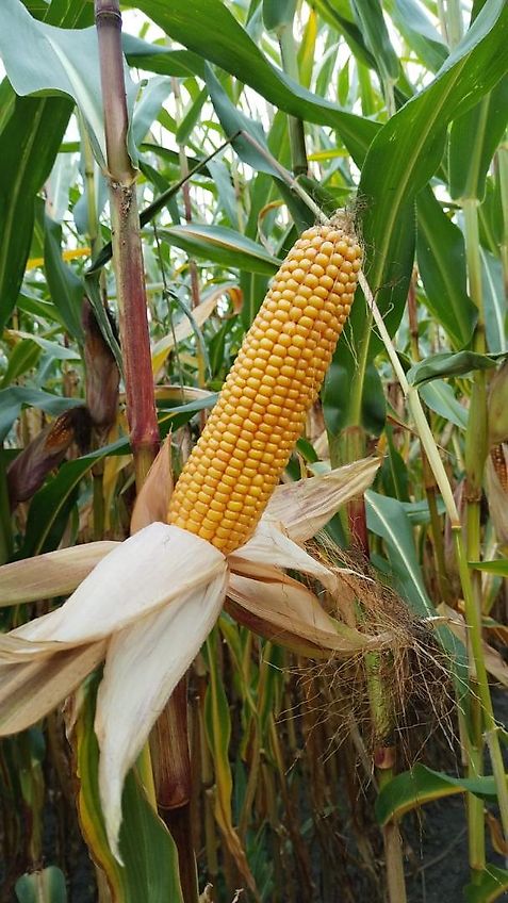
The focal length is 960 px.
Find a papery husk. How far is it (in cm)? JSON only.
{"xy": [146, 683], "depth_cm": 52.1}
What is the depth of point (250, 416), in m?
0.58
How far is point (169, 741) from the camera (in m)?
0.58
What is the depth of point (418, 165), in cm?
69.3
